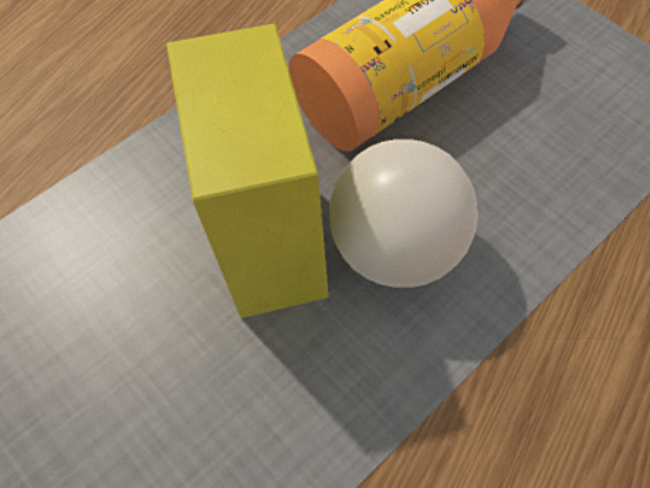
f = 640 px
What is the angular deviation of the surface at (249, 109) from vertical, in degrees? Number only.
90
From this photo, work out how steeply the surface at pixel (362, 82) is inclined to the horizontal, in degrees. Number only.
39
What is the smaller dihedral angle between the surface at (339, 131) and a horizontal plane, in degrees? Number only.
90
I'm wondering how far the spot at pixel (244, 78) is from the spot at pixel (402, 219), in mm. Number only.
81
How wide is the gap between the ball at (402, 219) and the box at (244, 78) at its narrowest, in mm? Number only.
7
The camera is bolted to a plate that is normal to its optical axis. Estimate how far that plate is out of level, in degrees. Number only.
29
